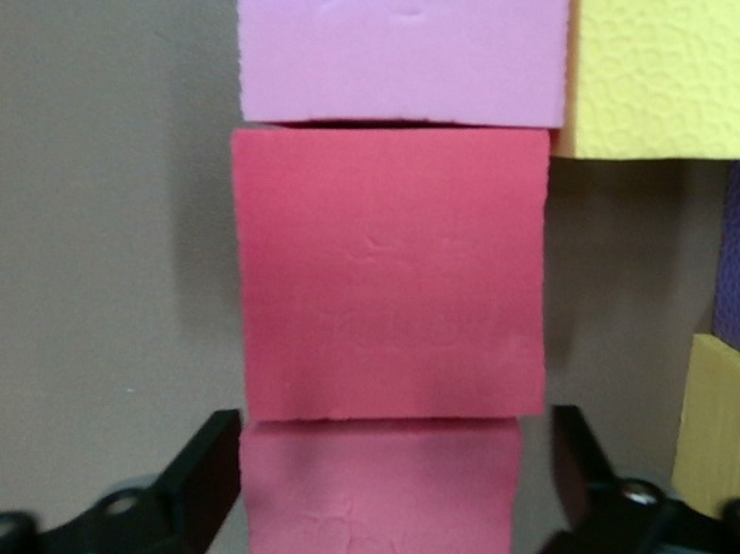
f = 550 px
Which vertical way does the arm shift, in its camera's picture, to aim straight at the red block at pixel (389,288)? Reply in plain English.
Answer: Up.
Say the depth of the red block at pixel (389,288). (in inches) Reply in plain English.
Answer: Estimated at 4.3 inches.
